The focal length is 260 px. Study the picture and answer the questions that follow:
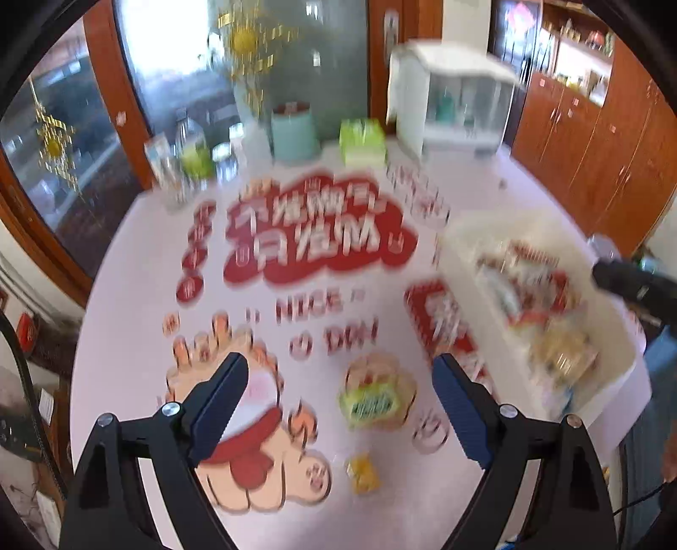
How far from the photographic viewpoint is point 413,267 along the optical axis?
0.371 meters

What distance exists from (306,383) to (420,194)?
1.301 feet

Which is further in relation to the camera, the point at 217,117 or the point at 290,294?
the point at 217,117

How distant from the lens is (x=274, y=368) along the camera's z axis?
11.74 inches

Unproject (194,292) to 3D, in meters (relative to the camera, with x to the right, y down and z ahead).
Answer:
(-0.224, 0.008, 0.367)

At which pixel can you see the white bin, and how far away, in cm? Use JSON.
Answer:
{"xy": [478, 291], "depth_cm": 26.0}

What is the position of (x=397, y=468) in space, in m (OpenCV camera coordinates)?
(0.065, 0.196, 0.225)

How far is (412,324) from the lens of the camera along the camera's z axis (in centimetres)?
32.1

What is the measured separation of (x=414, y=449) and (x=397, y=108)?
2.162ft

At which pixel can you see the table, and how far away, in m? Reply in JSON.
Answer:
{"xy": [126, 262], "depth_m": 0.421}

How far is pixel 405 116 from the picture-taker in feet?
1.573

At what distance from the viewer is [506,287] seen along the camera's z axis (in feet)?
0.858

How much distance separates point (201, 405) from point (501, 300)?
0.994 feet

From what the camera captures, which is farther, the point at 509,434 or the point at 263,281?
the point at 263,281

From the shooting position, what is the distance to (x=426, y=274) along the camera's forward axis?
0.362m

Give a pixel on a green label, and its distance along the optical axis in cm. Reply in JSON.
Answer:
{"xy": [372, 401], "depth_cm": 25.5}

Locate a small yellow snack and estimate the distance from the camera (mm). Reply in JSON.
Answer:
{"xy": [363, 471], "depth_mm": 216}

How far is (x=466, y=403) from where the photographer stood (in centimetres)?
7.5

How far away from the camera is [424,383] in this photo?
27.8cm

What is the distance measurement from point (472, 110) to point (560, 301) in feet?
1.423

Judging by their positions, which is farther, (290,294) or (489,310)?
(290,294)
